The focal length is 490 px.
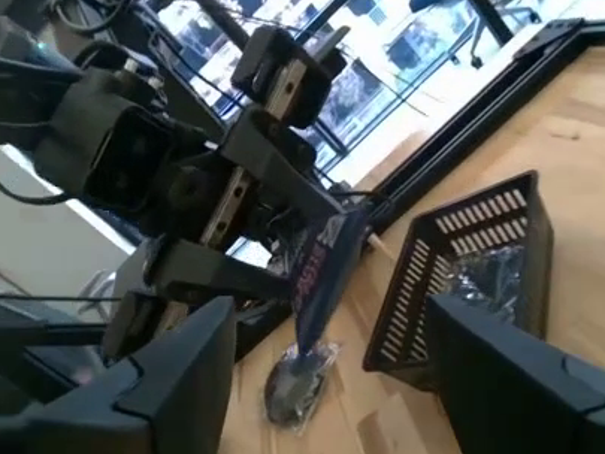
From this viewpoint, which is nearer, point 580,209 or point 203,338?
point 203,338

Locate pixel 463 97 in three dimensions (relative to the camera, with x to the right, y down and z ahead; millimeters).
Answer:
(209, -167, 631)

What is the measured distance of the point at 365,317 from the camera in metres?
0.469

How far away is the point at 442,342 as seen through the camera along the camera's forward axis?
0.095 meters

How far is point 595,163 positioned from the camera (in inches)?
15.29

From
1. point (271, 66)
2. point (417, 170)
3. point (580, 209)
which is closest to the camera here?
point (271, 66)

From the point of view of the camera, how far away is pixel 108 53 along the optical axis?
306 millimetres

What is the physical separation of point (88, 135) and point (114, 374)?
0.539 feet

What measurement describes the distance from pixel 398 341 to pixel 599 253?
14.6 cm

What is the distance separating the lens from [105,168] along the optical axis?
0.690 feet

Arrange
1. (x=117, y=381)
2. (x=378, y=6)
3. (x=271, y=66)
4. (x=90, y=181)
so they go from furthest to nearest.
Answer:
1. (x=378, y=6)
2. (x=271, y=66)
3. (x=90, y=181)
4. (x=117, y=381)

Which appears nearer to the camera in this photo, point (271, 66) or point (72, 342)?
point (271, 66)

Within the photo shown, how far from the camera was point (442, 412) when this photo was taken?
1.064 ft

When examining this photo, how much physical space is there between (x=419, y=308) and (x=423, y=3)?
3.029 m

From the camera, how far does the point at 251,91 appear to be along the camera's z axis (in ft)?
0.799

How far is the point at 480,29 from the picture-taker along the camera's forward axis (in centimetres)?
318.0

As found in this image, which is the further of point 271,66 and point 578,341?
point 578,341

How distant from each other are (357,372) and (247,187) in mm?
236

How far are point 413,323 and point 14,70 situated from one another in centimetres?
29.8

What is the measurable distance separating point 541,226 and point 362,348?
0.611ft

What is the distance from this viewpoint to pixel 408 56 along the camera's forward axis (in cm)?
332.1

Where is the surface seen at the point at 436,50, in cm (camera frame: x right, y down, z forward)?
(91.2, -120.1, 330.6)

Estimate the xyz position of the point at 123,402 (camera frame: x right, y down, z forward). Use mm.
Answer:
(-22, 22, 60)
